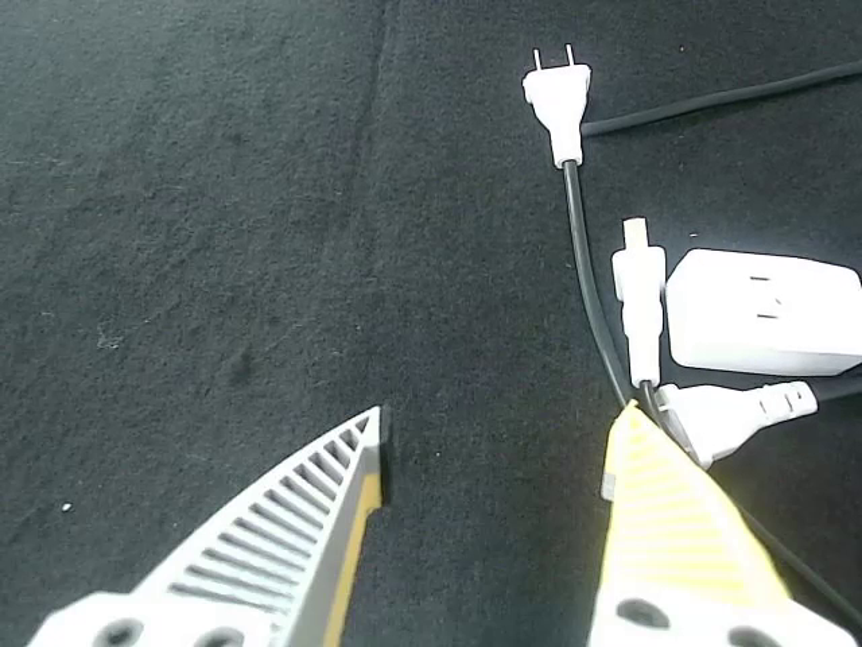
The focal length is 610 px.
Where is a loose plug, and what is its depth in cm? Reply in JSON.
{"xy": [559, 95], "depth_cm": 23.3}
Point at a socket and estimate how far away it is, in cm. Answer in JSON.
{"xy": [761, 316], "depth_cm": 16.6}
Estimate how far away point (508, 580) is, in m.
0.160
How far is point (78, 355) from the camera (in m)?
0.212
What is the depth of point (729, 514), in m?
0.089
